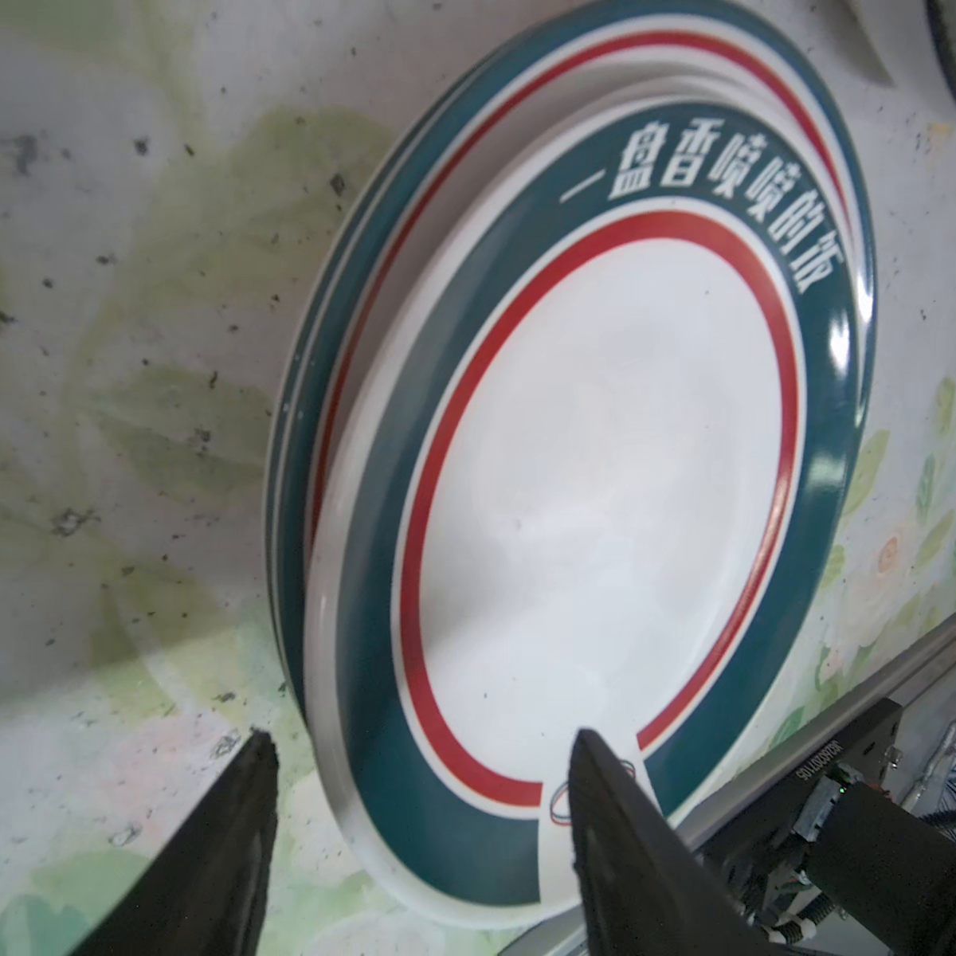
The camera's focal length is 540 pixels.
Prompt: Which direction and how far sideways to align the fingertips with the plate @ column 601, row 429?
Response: right by 43 millimetres

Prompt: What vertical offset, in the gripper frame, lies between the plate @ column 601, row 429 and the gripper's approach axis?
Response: up by 35 millimetres

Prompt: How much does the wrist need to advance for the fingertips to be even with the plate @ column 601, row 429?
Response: ~60 millimetres

